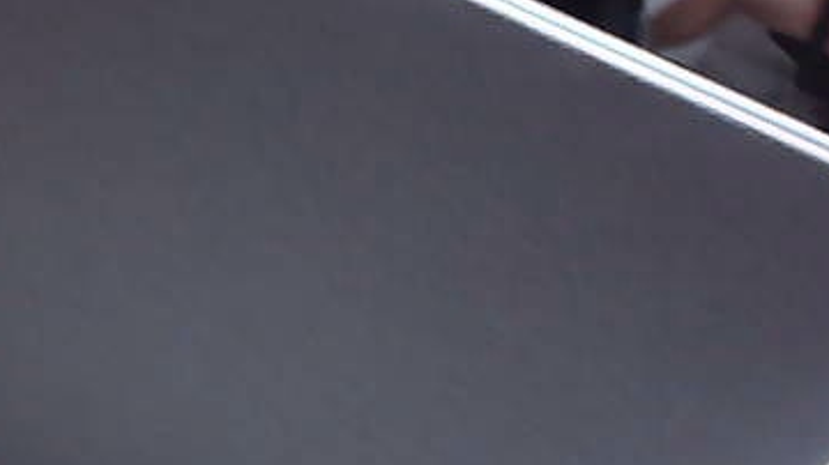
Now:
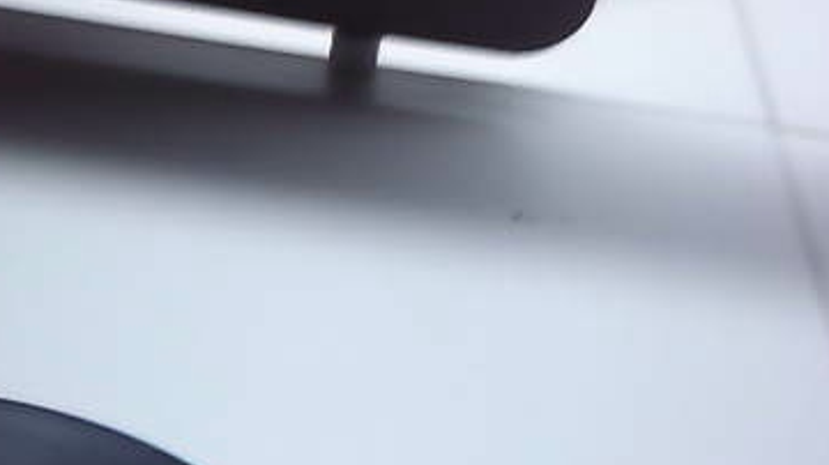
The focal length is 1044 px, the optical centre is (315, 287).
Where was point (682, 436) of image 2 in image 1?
out of view
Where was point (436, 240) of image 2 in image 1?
out of view
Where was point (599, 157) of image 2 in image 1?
out of view
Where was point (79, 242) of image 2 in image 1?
out of view
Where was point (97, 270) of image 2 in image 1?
out of view
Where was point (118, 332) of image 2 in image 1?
out of view
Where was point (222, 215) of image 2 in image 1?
out of view
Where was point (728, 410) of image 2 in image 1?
out of view
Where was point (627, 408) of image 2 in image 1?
out of view
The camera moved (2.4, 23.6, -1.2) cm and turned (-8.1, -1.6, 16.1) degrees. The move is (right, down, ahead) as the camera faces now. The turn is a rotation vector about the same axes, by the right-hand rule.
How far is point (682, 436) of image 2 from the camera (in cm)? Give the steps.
Match in image 1: out of view, so can't triangulate
Estimated depth ≈ 35.9 cm
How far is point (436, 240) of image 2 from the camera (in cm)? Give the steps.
Match in image 1: out of view, so can't triangulate
Estimated depth ≈ 42.2 cm
